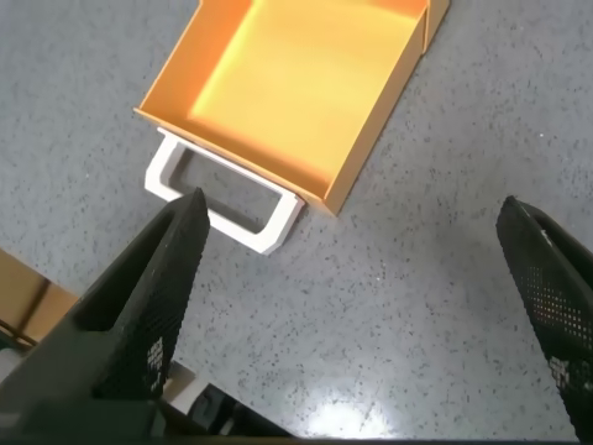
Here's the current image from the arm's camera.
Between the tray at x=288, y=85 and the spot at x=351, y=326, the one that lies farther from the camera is the tray at x=288, y=85.
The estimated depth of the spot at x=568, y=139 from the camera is three hundred twenty-three millimetres.
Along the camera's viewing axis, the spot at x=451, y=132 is three hundred forty-nine millimetres out.
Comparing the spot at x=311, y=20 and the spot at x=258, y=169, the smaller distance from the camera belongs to the spot at x=258, y=169.
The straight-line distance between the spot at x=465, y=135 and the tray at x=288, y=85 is one hundred seventy-five millimetres.
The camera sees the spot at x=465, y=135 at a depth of three hundred forty-six millimetres.
